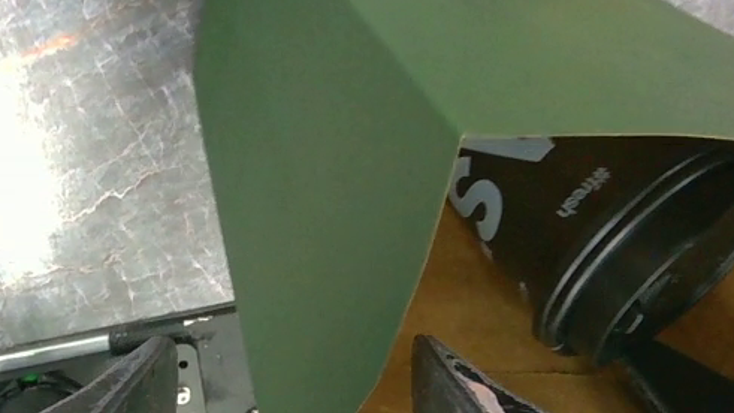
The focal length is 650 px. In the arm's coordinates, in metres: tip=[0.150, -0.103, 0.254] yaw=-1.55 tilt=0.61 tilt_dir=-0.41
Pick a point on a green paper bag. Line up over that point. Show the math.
Green paper bag: at (407, 32)
Where the gripper would land: (172, 164)
Error right in the picture ≈ 0.032 m
Error up in the picture ≈ 0.068 m
Picture right, in the arm's axes = (cos(yaw), sin(yaw)) = (cos(-1.55), sin(-1.55)) = (0.021, -1.000)
Picture up, in the arm's axes = (-sin(yaw), cos(yaw)) = (1.000, 0.021)
Move = error right * picture right + error up * picture up = 0.032 * (0.021, -1.000) + 0.068 * (1.000, 0.021) = (0.069, -0.031) m
Target = tip + move = (0.150, -0.103) + (0.069, -0.031) = (0.219, -0.134) m
Length of the move = sqrt(0.069^2 + (-0.031)^2) = 0.076 m
Lined up before the move (within 0.02 m)? 0.076 >= 0.02, so no
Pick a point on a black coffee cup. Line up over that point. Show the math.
Black coffee cup: at (618, 219)
Where the gripper would land: (172, 164)
Error right in the picture ≈ 0.103 m
Error up in the picture ≈ 0.018 m, after correcting for the viewing angle (in raw pixels, the point is below the landing spot)
Picture right, in the arm's axes = (cos(yaw), sin(yaw)) = (cos(-1.55), sin(-1.55)) = (0.021, -1.000)
Picture up, in the arm's axes = (-sin(yaw), cos(yaw)) = (1.000, 0.021)
Move = error right * picture right + error up * picture up = 0.103 * (0.021, -1.000) + 0.018 * (1.000, 0.021) = (0.020, -0.103) m
Target = tip + move = (0.150, -0.103) + (0.020, -0.103) = (0.170, -0.206) m
Length of the move = sqrt(0.020^2 + (-0.103)^2) = 0.105 m
Lined up before the move (within 0.02 m)? 0.105 >= 0.02, so no
